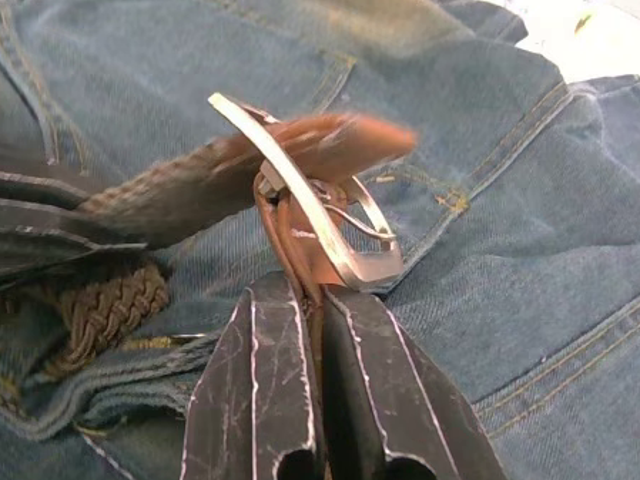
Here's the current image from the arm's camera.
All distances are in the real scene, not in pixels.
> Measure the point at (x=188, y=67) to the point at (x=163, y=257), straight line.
Roughly 11.8 centimetres
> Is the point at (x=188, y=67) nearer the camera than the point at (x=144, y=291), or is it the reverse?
The point at (x=144, y=291)
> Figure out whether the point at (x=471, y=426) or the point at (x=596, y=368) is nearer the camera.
The point at (x=471, y=426)
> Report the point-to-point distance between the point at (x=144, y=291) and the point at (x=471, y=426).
Roughly 10.0 centimetres
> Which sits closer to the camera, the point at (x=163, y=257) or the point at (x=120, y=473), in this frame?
The point at (x=120, y=473)
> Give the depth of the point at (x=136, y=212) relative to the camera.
Roughly 12.1 centimetres
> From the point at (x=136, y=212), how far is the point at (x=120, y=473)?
Roughly 5.9 centimetres
